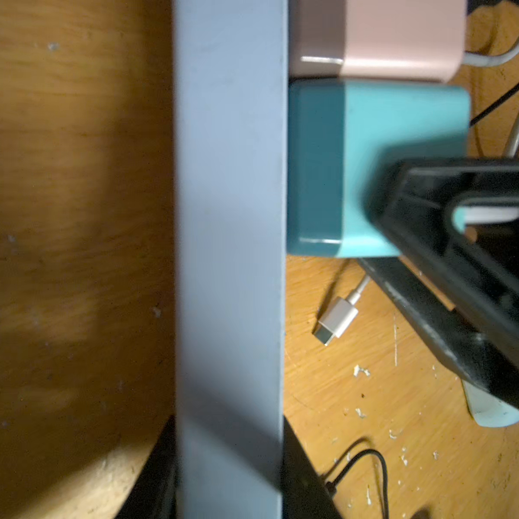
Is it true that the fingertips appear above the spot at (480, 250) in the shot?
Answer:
No.
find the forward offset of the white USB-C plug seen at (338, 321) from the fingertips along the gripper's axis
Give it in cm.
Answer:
5.6
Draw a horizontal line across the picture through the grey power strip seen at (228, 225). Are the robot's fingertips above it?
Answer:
No.
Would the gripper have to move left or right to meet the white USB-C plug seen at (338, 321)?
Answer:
right
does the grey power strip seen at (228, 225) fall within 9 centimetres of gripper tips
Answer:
Yes.
